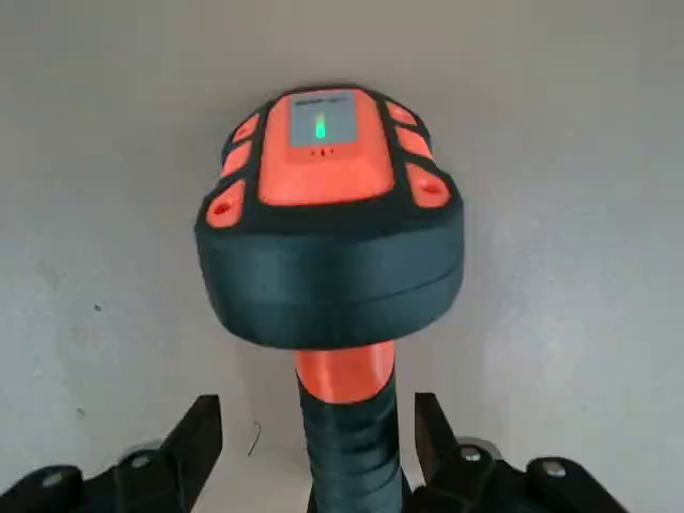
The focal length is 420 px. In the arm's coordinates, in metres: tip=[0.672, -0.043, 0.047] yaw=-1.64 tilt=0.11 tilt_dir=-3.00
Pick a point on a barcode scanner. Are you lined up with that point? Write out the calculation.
Barcode scanner: pixel (330, 279)
Where the gripper would land: (320, 403)
Error right in the image ≈ 0.005 m
Error up in the image ≈ 0.062 m
Image right, in the arm's axes = (cos(yaw), sin(yaw)) = (cos(-1.64), sin(-1.64)) = (-0.069, -0.998)
Image up, in the arm's axes = (-sin(yaw), cos(yaw)) = (0.998, -0.069)
Move = error right × image right + error up × image up = 0.005 × (-0.069, -0.998) + 0.062 × (0.998, -0.069) = (0.062, -0.009) m
New position = tip + move = (0.672, -0.043) + (0.062, -0.009) = (0.734, -0.052) m
Distance to move = √(0.062² + (-0.009)²) = 0.063 m
Lined up (within 0.02 m)? 0.063 ≥ 0.02, so no
